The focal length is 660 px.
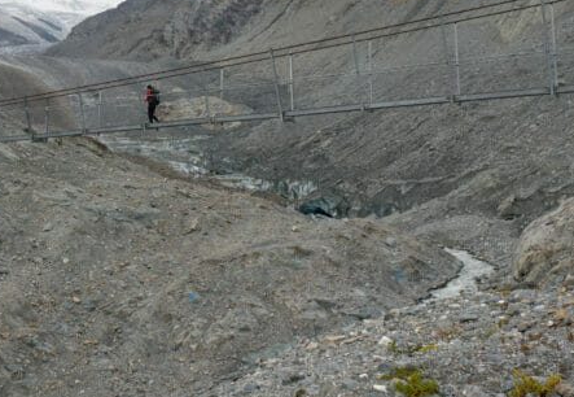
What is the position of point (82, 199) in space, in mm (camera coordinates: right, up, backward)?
(-6732, -56, -20988)

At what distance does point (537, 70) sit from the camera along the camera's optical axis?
39767 millimetres

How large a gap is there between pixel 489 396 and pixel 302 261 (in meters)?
11.5

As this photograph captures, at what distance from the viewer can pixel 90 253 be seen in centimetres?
1848

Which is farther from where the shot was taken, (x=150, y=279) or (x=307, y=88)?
(x=307, y=88)

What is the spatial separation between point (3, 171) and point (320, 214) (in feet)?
60.0

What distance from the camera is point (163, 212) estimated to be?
854 inches

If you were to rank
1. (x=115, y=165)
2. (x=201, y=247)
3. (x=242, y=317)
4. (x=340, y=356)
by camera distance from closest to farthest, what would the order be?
1. (x=340, y=356)
2. (x=242, y=317)
3. (x=201, y=247)
4. (x=115, y=165)

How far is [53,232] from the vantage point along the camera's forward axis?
1881 centimetres

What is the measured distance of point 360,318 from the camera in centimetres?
1817

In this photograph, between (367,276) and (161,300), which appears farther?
(367,276)

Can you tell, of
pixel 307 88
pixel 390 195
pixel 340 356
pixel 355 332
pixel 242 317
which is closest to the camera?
pixel 340 356

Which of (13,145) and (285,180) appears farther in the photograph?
(285,180)

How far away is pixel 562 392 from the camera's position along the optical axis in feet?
25.9

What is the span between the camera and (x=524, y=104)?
36547 mm

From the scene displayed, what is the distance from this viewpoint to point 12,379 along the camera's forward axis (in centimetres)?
1377

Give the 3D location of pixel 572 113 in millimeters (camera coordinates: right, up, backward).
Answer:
(12624, 4094, -33235)

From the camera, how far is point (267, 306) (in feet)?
57.9

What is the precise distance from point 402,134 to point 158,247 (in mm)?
23504

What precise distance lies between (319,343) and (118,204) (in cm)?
1018

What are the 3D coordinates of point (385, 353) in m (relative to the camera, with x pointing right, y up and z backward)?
(1.31, -2.17, -10.33)

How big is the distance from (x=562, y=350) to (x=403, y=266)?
13368 millimetres

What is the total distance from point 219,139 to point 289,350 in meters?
39.4
